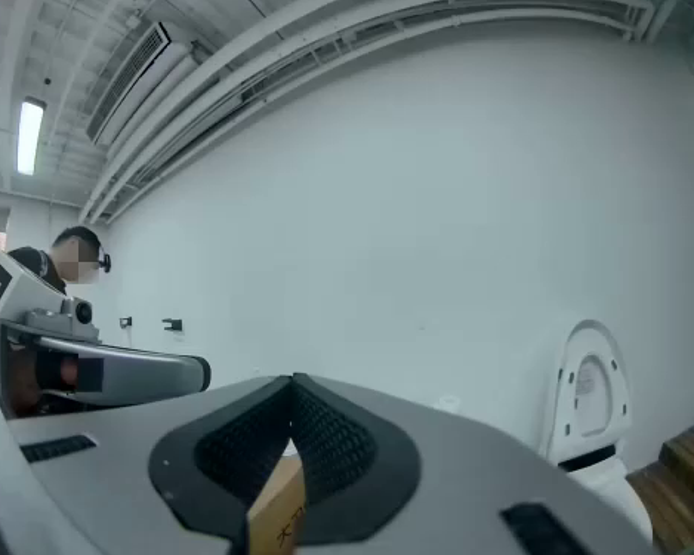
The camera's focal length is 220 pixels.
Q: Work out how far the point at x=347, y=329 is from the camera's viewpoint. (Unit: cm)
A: 105.1
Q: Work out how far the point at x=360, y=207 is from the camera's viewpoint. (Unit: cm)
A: 105.1
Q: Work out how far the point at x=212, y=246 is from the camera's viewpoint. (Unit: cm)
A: 133.7
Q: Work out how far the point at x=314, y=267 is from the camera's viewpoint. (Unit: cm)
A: 111.0
